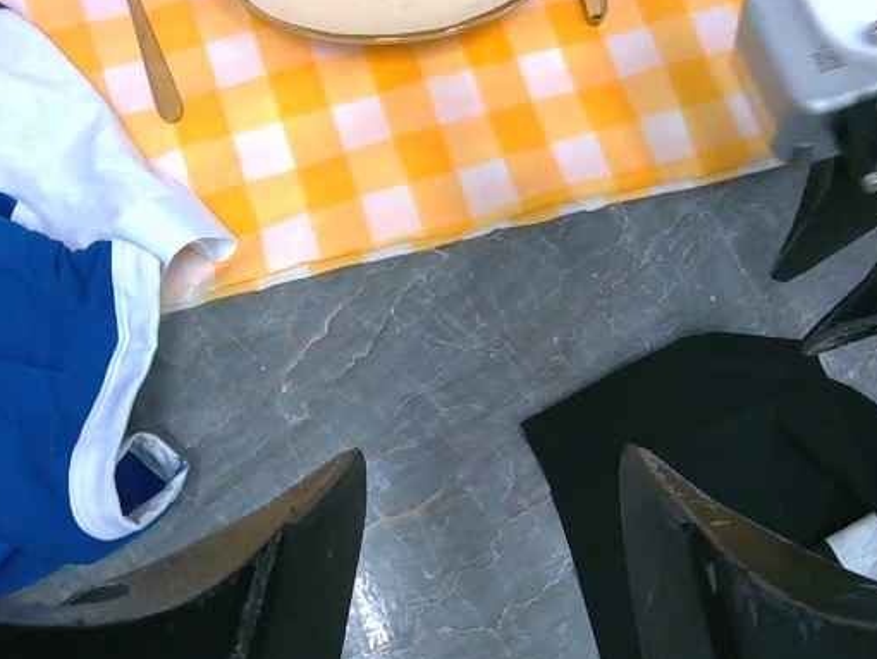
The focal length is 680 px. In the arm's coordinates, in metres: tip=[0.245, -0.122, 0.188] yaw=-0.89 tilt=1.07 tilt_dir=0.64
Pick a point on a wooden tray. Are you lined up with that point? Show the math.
Wooden tray: at (358, 4)
Spot straight below the gripper: (467, 489)
Offset right in the picture ≈ -0.059 m
Offset up in the picture ≈ 0.241 m
Picture right, in the arm's axes = (cos(yaw), sin(yaw)) = (cos(-0.89), sin(-0.89)) = (0.629, -0.777)
Picture up, in the arm's axes = (-sin(yaw), cos(yaw)) = (0.777, 0.629)
Move = offset right × picture right + offset up × picture up = -0.059 × (0.629, -0.777) + 0.241 × (0.777, 0.629) = (0.150, 0.197) m
Target = tip + move = (0.245, -0.122) + (0.150, 0.197) = (0.395, 0.075) m
Length of the move = √(0.150² + 0.197²) = 0.248 m
Lined up (within 0.02 m)? 0.248 ≥ 0.02, so no
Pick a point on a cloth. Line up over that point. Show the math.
Cloth: at (339, 155)
Spot straight below the gripper: (467, 489)
Offset right in the picture ≈ -0.066 m
Offset up in the picture ≈ 0.163 m
Picture right, in the arm's axes = (cos(yaw), sin(yaw)) = (cos(-0.89), sin(-0.89)) = (0.629, -0.777)
Picture up, in the arm's axes = (-sin(yaw), cos(yaw)) = (0.777, 0.629)
Move = offset right × picture right + offset up × picture up = -0.066 × (0.629, -0.777) + 0.163 × (0.777, 0.629) = (0.085, 0.154) m
Target = tip + move = (0.245, -0.122) + (0.085, 0.154) = (0.330, 0.032) m
Length of the move = √(0.085² + 0.154²) = 0.176 m
Already lined up (within 0.02 m)? 0.176 ≥ 0.02, so no
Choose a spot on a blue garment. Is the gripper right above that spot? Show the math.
Blue garment: at (30, 331)
Spot straight below the gripper: (467, 489)
Offset right in the picture ≈ -0.184 m
Offset up in the picture ≈ 0.063 m
Picture right, in the arm's axes = (cos(yaw), sin(yaw)) = (cos(-0.89), sin(-0.89)) = (0.629, -0.777)
Picture up, in the arm's axes = (-sin(yaw), cos(yaw)) = (0.777, 0.629)
Move = offset right × picture right + offset up × picture up = -0.184 × (0.629, -0.777) + 0.063 × (0.777, 0.629) = (-0.067, 0.183) m
Target = tip + move = (0.245, -0.122) + (-0.067, 0.183) = (0.178, 0.061) m
Length of the move = √((-0.067)² + 0.183²) = 0.195 m
Lined up (within 0.02 m)? 0.195 ≥ 0.02, so no
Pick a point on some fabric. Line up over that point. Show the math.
Fabric: at (743, 413)
Spot straight below the gripper: (467, 489)
Offset right in the picture ≈ 0.138 m
Offset up in the picture ≈ 0.038 m
Picture right, in the arm's axes = (cos(yaw), sin(yaw)) = (cos(-0.89), sin(-0.89)) = (0.629, -0.777)
Picture up, in the arm's axes = (-sin(yaw), cos(yaw)) = (0.777, 0.629)
Move = offset right × picture right + offset up × picture up = 0.138 × (0.629, -0.777) + 0.038 × (0.777, 0.629) = (0.116, -0.083) m
Target = tip + move = (0.245, -0.122) + (0.116, -0.083) = (0.361, -0.205) m
Length of the move = √(0.116² + (-0.083)²) = 0.143 m
Already lined up (within 0.02 m)? 0.143 ≥ 0.02, so no
